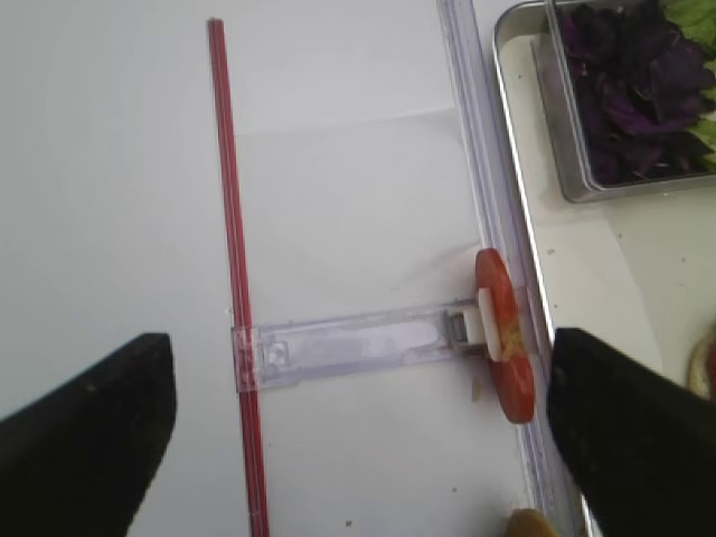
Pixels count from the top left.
- displacement to the tomato slice at pixel (x=512, y=375), fingertip origin, gripper axes
No need to be exact.
- Move 8 centimetres right, 10 centimetres down and 14 centimetres forward.
